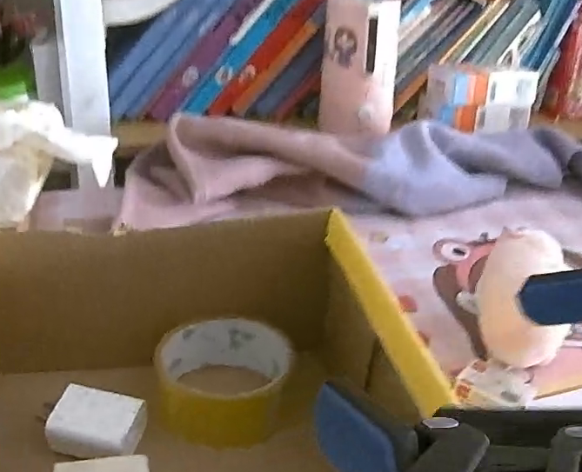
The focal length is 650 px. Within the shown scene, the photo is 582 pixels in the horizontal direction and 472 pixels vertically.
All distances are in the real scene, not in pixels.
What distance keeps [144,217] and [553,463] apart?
517 mm

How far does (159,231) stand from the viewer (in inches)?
15.43

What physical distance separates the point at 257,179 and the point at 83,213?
0.18 meters

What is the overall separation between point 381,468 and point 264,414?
0.28m

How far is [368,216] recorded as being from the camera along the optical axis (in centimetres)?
65.9

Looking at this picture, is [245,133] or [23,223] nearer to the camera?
[23,223]

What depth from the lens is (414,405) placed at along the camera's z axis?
11.91 inches

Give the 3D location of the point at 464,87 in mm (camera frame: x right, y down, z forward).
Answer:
(212, -174, 745)

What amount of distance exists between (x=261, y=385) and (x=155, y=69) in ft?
1.41

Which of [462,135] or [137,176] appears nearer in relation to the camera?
[137,176]

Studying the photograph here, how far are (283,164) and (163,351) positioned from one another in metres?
0.29

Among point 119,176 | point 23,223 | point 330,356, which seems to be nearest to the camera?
point 330,356

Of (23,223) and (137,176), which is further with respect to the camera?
(137,176)

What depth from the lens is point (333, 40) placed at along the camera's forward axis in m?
0.69

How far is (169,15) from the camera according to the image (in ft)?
2.29

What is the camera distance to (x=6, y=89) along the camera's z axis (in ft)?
2.22

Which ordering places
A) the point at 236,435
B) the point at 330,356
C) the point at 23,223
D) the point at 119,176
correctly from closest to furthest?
the point at 236,435 → the point at 330,356 → the point at 23,223 → the point at 119,176

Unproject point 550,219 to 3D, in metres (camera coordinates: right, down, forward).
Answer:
(0.294, -0.018, 0.690)

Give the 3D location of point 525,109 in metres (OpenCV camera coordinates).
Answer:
(0.308, -0.160, 0.794)

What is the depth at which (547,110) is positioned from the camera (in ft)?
2.87

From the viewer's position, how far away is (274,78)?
75.3cm

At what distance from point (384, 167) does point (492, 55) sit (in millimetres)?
297

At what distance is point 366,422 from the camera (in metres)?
0.12
